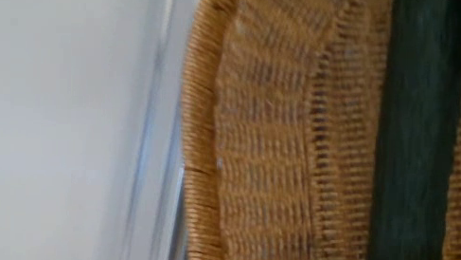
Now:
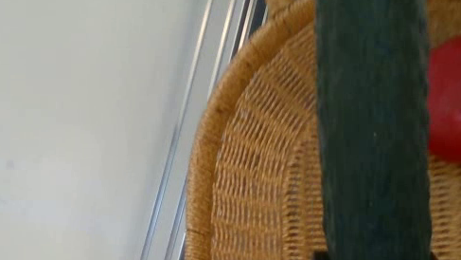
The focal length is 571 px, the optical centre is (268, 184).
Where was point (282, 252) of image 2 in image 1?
[310, 189]
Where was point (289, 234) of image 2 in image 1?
[317, 165]
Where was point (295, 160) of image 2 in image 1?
[320, 69]
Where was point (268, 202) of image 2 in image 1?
[287, 126]
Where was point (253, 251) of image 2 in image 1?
[272, 190]
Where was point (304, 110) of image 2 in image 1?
[328, 3]
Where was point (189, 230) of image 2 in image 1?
[189, 168]
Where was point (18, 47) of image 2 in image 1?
out of view
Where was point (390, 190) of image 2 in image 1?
moved
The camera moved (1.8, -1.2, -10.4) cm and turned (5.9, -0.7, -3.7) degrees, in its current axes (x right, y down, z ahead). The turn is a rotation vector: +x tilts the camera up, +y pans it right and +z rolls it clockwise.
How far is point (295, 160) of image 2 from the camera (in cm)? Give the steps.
Same point in image 1: (320, 69)
Lens distortion: small
Without the rotation = (320, 69) rotated by (-5.9, 0.7, 3.7) degrees = (332, 133)
Parallax in x = 332 - 295 = 37 px
Pixels from centre = 332 - 268 = 64 px
Depth = (focal length · move right - pixels from centre · move ahead) / parallax = (571 · 1.8 - 64 · (-10.4)) / 37 = (1027.8 - (-665.6)) / 37 = 1693.4 / 37 = 45.8 cm
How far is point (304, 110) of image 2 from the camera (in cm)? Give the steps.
Same point in image 1: (328, 3)
Lens distortion: small
Without the rotation = (328, 3) rotated by (-5.9, 0.7, 3.7) degrees = (343, 70)
Parallax in y = 70 - 110 = -40 px
Pixels from centre = 70 - 184 = -114 px
Depth = (focal length · move down - pixels from centre · move ahead) / parallax = (571 · (-1.2) - (-114) · (-10.4)) / (-40) = (-685.2 - 1185.6) / (-40) = -1870.8 / (-40) = 46.8 cm
